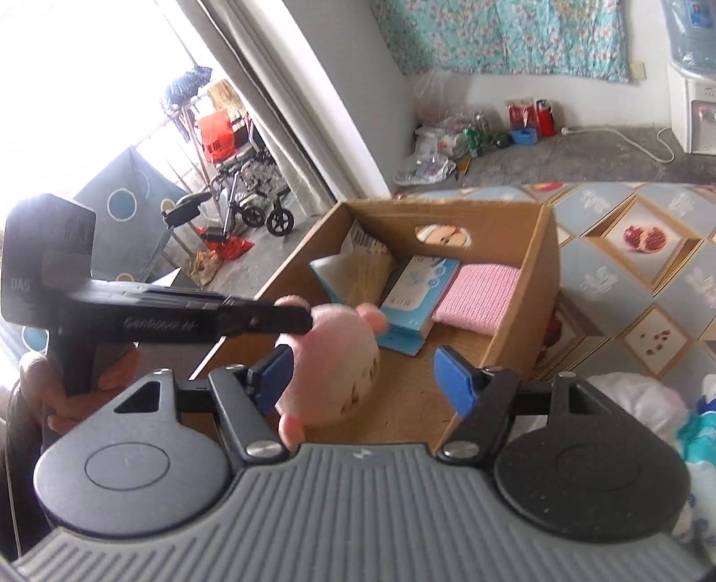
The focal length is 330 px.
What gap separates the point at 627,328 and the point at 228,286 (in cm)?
195.1

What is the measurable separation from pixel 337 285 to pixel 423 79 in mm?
1672

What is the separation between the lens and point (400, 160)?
1.724 m

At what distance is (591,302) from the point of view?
32.9 centimetres

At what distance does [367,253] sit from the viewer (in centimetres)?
44.9

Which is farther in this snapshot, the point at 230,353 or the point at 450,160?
the point at 450,160

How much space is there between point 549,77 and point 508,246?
1.539m

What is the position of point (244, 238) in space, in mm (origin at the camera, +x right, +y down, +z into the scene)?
(-841, -240, 2268)

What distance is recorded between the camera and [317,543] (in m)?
0.035

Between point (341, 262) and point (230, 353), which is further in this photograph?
point (341, 262)

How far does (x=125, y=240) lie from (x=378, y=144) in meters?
1.802

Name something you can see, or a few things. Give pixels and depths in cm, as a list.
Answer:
- patterned bed cover (627, 251): 34.0 cm

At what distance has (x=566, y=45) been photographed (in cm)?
109.3

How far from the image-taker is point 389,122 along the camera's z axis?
163.5 cm

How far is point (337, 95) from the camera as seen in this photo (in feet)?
4.466

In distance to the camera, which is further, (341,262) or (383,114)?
(383,114)

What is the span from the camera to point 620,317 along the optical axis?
0.295 m

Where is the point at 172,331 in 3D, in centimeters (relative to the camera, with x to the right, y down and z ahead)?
(-9.1, 2.8, 14.0)
